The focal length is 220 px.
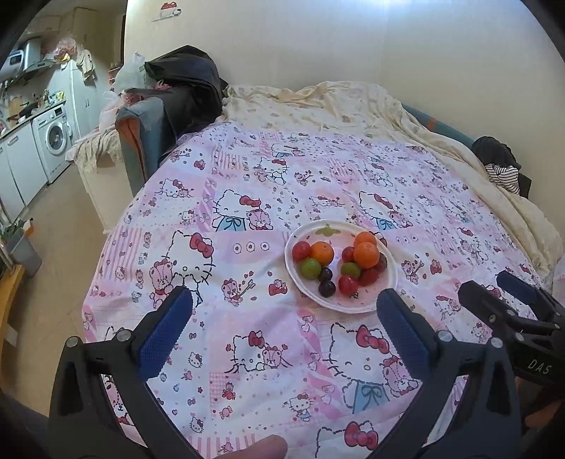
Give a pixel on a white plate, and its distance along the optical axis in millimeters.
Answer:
(364,304), 297 millimeters

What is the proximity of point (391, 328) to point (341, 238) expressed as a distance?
12.97 inches

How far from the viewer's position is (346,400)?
17.5 cm

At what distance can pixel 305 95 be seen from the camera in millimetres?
1267

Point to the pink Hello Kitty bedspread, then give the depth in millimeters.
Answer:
(247, 219), 381 millimeters

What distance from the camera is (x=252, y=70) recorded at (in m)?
1.25

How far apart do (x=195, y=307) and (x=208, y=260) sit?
77 millimetres

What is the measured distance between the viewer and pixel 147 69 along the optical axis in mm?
726

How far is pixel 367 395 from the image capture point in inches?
7.11

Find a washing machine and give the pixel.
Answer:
(53,138)

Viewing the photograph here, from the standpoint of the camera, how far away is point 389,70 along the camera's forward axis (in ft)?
4.21

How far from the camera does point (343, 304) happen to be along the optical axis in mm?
299

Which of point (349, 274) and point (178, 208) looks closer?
point (349, 274)

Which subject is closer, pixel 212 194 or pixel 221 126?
pixel 212 194

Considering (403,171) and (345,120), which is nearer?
(403,171)

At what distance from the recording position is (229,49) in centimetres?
110.5

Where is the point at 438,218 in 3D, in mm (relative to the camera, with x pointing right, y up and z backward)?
(407, 21, -470)

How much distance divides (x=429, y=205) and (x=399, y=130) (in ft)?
2.81

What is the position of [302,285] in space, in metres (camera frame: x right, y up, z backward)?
(0.027, -0.084, -0.303)

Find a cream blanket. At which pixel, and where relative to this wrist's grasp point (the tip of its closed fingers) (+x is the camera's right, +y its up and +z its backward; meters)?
[335,102], offset (0.340, 0.845, -1.101)

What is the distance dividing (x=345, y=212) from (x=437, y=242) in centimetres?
22.7
